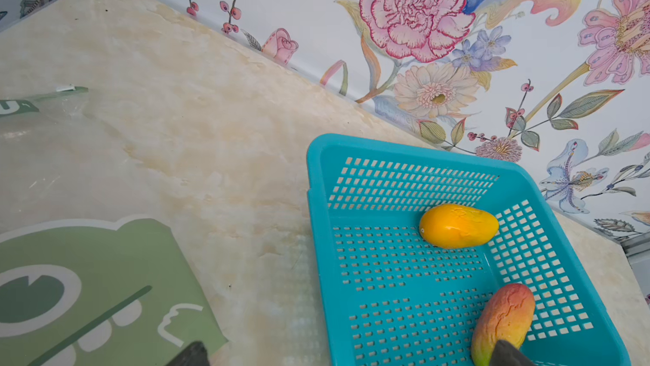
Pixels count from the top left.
In image terms, the vertical direction the yellow mango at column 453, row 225 must move to reach the teal basket at column 407, row 293 is down.
The sideways direction that takes the gripper toward the yellow mango is right.
To line up with the teal basket at column 407, row 293, the gripper should sidestep right.
